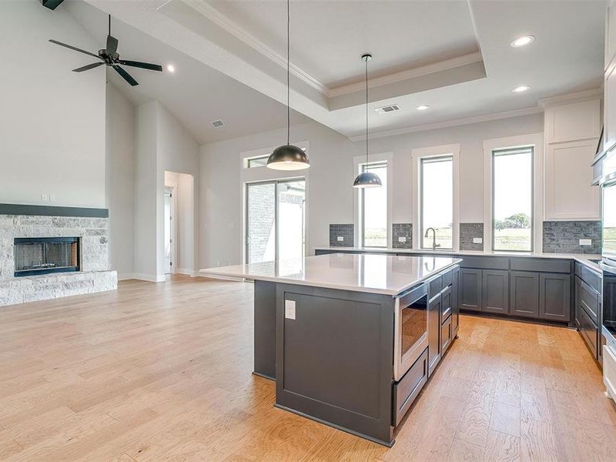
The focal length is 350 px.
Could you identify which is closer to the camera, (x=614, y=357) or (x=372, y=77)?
(x=614, y=357)

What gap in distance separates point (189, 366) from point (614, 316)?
325 cm

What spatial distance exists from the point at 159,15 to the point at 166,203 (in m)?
6.44

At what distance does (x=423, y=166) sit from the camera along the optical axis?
232 inches

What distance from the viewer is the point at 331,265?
3.09 meters

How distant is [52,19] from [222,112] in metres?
3.16

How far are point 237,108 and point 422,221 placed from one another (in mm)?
4161

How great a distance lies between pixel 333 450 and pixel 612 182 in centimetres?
267

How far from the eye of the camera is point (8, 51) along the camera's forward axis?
17.4 ft

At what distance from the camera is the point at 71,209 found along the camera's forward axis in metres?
6.04

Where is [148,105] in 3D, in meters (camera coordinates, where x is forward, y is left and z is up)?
(7.59, 3.56, 2.78)

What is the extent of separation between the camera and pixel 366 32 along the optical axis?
12.1 ft

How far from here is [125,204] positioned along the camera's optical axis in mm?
7717

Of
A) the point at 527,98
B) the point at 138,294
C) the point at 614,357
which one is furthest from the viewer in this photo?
the point at 138,294

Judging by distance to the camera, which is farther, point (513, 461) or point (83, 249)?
point (83, 249)

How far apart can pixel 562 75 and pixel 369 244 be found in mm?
3499

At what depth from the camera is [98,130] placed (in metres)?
6.48

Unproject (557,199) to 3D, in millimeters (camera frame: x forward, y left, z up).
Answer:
(4641, -3205, 412)

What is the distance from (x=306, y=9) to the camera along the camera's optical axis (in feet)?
10.9

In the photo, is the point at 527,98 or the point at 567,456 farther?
the point at 527,98

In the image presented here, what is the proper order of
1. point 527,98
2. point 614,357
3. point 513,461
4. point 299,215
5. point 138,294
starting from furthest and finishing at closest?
point 299,215 → point 138,294 → point 527,98 → point 614,357 → point 513,461

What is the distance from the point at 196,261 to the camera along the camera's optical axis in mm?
8553

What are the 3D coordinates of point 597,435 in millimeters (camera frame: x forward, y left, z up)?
(2107, -1686, -1193)
